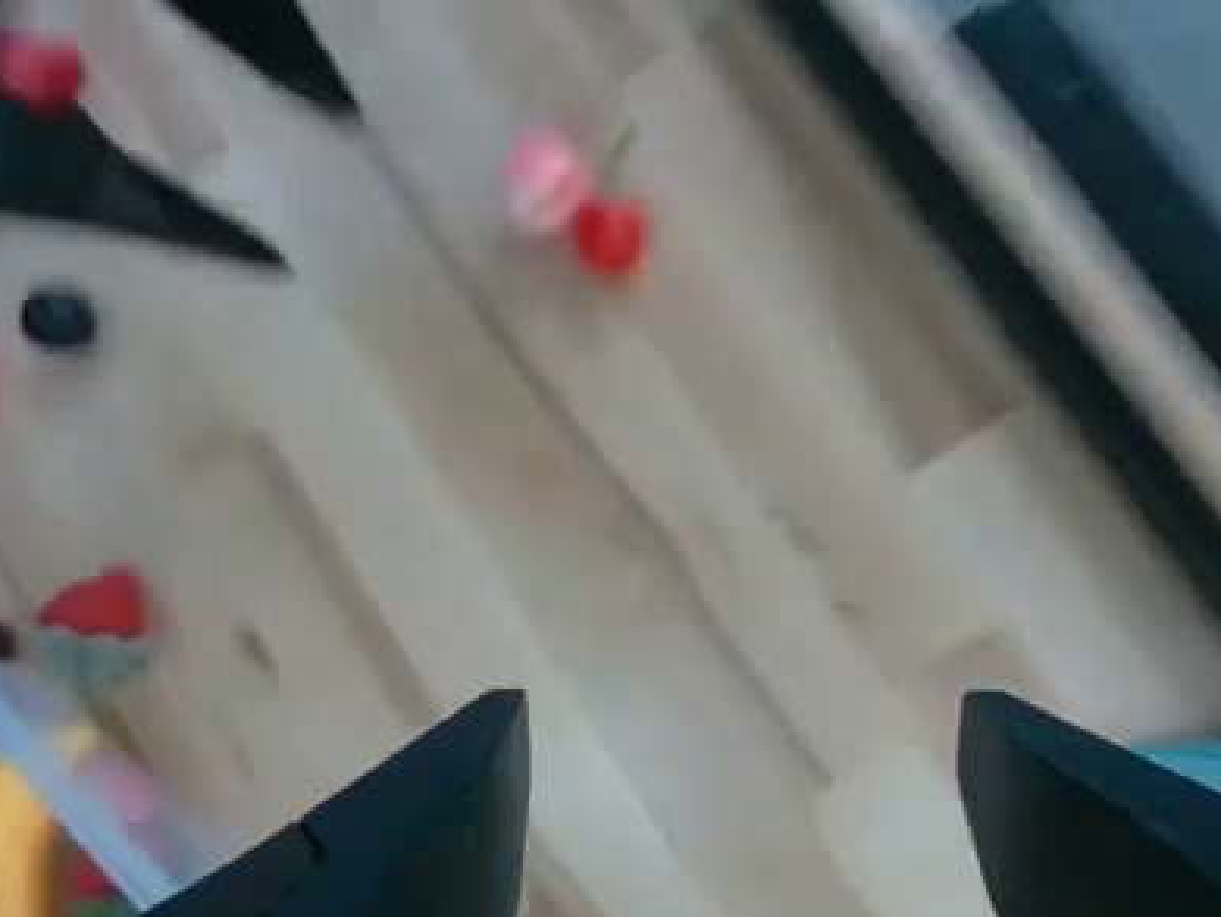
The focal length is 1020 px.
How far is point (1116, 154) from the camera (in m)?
0.67
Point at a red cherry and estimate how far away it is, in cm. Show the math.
Pixel: (612, 220)
Endpoints: (610, 198), (610, 276)
Size in pixels = 276 − 198 = 78 px
Actual size ≈ 2.5 cm
Distance = focal length × actual size ÷ size in pixels = 1020 × 2.5 ÷ 78 = 32.7 cm
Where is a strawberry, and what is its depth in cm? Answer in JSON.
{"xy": [98, 608], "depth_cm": 36.1}
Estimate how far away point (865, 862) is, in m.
0.33
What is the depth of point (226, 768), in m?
0.37
